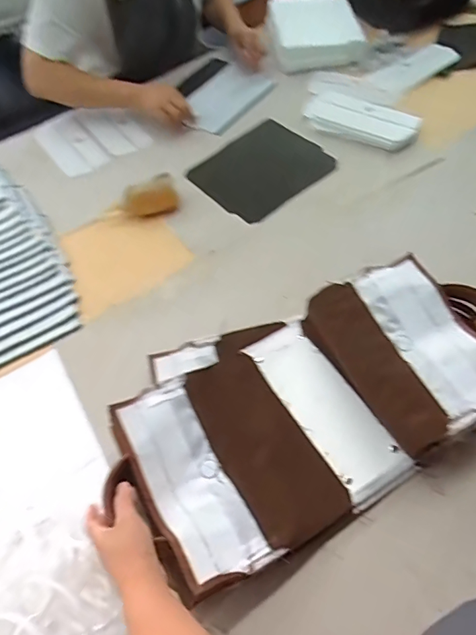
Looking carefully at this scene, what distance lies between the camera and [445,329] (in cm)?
57.4

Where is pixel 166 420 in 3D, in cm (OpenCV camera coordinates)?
(-8.9, 12.7, 54.7)

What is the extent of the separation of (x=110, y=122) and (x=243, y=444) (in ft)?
2.729

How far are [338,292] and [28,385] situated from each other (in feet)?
1.617

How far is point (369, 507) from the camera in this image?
0.530 meters

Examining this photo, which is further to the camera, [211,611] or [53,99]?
[53,99]

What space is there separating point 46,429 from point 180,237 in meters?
0.394

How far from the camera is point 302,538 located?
0.495 m

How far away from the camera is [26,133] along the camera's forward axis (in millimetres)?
1014

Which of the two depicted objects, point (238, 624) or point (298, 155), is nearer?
point (238, 624)

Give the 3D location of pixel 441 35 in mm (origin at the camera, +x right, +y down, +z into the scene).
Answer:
(486, -675, 1057)

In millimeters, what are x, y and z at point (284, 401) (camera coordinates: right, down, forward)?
(64, 115, 606)

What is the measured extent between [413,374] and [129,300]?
0.469 meters

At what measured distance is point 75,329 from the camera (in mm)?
748

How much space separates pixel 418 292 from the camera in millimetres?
601

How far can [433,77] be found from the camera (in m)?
1.043

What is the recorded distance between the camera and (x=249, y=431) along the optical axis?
56.5 cm

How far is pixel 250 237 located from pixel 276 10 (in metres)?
0.802

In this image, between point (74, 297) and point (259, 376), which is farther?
point (74, 297)

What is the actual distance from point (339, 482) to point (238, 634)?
0.197m

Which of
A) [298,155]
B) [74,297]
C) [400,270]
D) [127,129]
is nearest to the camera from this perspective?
[400,270]

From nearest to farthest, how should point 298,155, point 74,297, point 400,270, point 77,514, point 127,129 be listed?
point 77,514 < point 400,270 < point 74,297 < point 298,155 < point 127,129

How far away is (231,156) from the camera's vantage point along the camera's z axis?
906 mm
